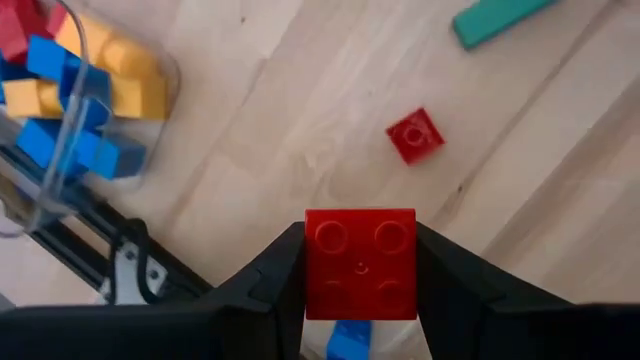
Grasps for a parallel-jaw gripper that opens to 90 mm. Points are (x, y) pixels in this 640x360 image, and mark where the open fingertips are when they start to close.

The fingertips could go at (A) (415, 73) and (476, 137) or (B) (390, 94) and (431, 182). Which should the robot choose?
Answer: B

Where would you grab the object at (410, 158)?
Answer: [[384, 156], [445, 116]]

